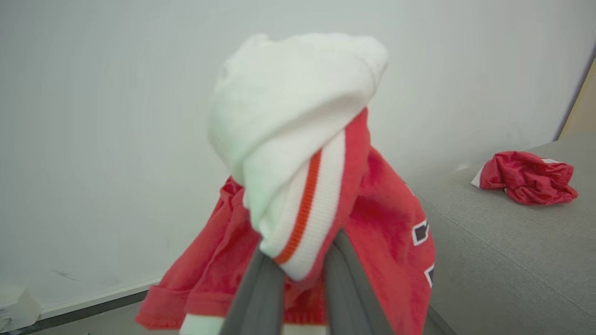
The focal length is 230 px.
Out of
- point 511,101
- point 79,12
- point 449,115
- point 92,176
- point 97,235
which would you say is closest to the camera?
point 79,12

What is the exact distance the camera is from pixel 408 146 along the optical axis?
0.843 metres

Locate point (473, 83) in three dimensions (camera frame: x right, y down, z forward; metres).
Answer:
(0.648, -0.351, 0.819)

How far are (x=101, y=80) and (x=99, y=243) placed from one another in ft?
1.359

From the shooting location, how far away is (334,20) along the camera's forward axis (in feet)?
1.826

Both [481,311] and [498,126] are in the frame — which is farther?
[498,126]

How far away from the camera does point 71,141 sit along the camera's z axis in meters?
0.465

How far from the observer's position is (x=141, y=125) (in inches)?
19.80

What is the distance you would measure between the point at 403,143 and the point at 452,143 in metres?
0.276

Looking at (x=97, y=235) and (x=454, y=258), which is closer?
(x=454, y=258)

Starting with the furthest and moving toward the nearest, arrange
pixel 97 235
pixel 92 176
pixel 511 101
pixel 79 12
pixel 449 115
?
1. pixel 511 101
2. pixel 449 115
3. pixel 97 235
4. pixel 92 176
5. pixel 79 12

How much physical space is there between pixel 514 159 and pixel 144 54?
0.815m

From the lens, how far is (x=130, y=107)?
18.90 inches

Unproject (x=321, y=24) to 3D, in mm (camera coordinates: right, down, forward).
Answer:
(57, -378, 550)

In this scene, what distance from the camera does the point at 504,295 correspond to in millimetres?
389

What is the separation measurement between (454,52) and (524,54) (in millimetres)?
403

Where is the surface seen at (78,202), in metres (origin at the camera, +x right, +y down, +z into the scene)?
(-0.524, 0.059, 0.520)

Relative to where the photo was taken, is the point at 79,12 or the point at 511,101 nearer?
the point at 79,12

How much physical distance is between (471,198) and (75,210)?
0.937 meters

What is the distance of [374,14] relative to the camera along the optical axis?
58.4 cm

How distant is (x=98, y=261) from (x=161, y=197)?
257 millimetres

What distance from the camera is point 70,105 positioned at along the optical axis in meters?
0.440

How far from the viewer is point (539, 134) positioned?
1.174 metres
